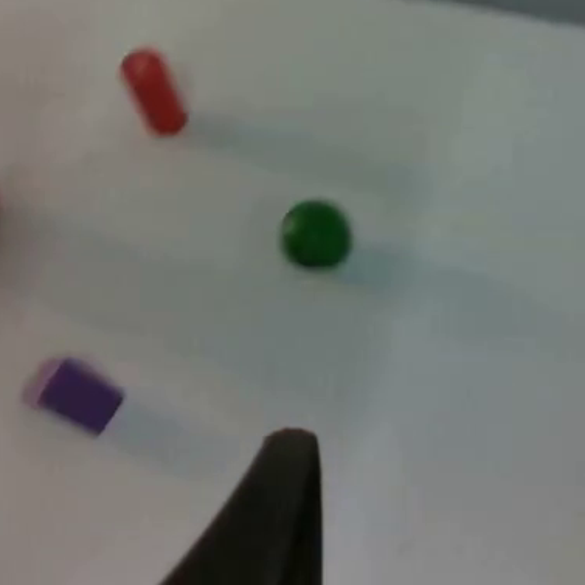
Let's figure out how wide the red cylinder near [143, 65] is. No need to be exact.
3 cm.
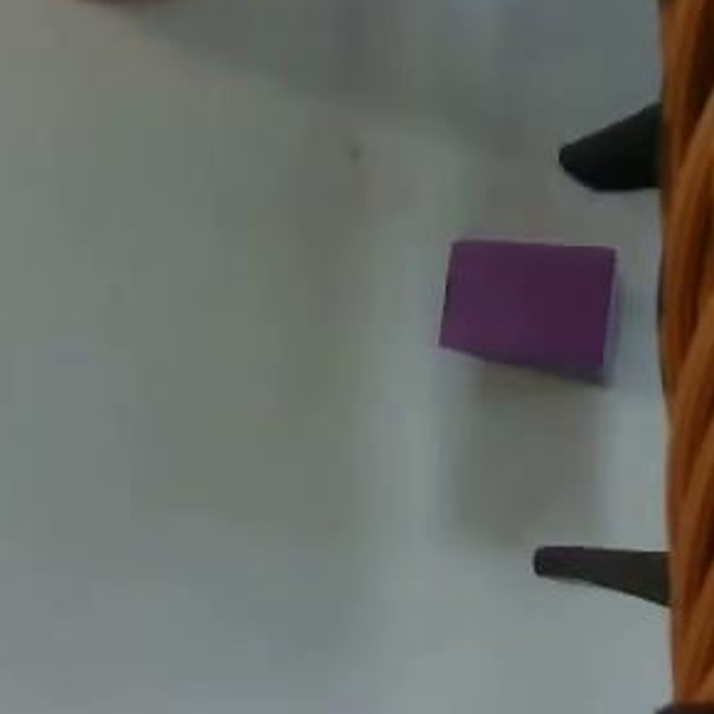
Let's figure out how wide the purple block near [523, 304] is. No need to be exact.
5 cm.
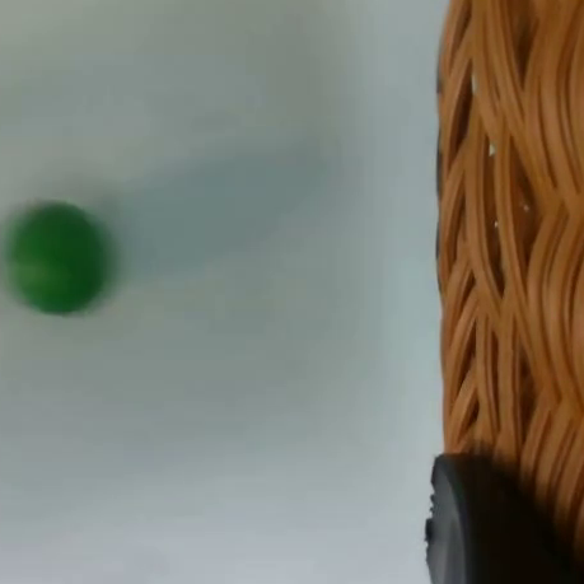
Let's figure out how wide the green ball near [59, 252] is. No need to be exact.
4 cm.
